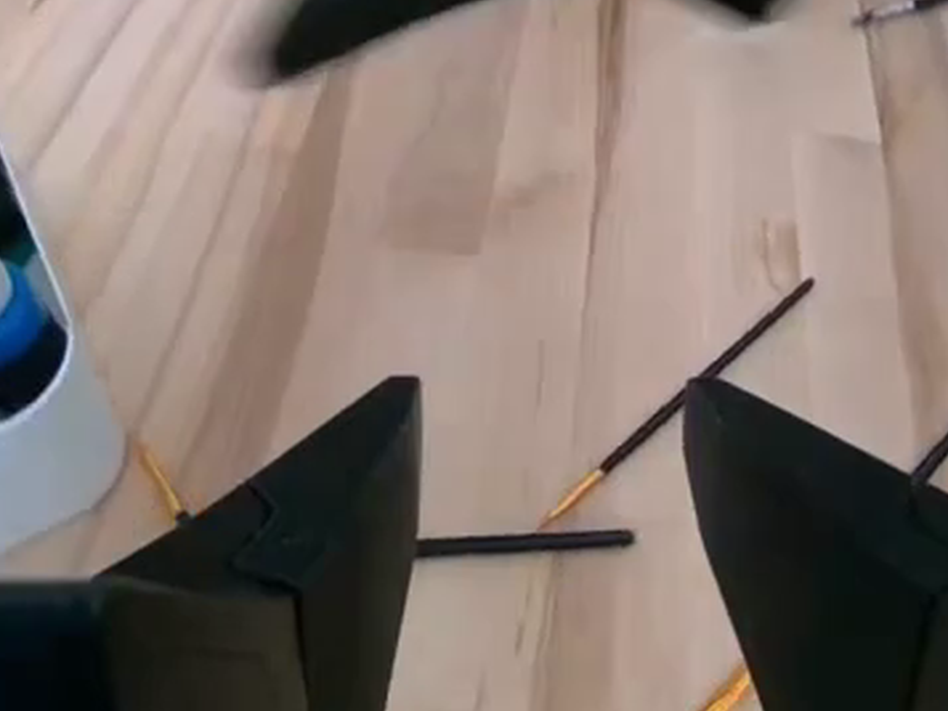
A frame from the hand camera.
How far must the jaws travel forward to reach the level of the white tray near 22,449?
Something like 4.8in.
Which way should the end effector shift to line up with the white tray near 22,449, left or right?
My answer: left.
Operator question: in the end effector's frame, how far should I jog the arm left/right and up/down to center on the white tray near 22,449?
You'd move 5.7in left and 3.1in down.
